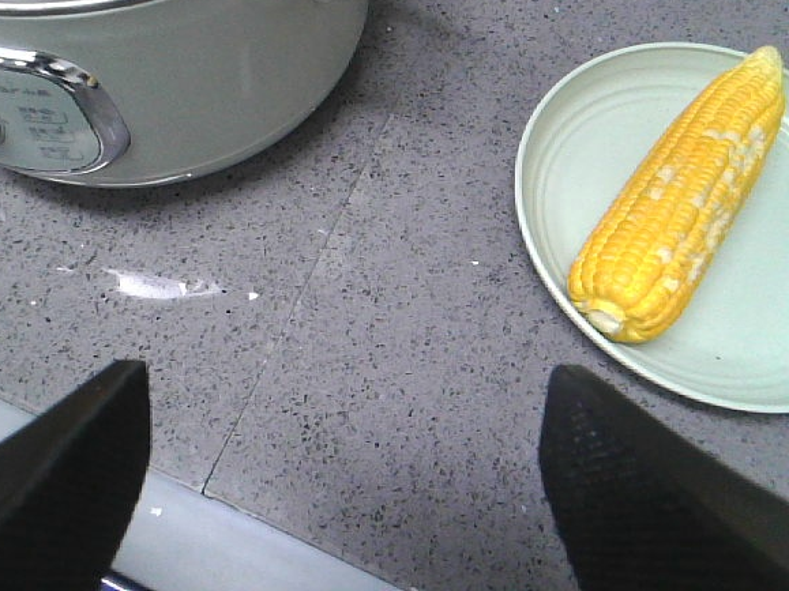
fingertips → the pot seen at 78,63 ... 19 cm
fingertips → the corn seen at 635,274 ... 20 cm
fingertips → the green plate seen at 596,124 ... 29 cm
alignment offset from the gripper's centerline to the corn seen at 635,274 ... right 12 cm; down 4 cm
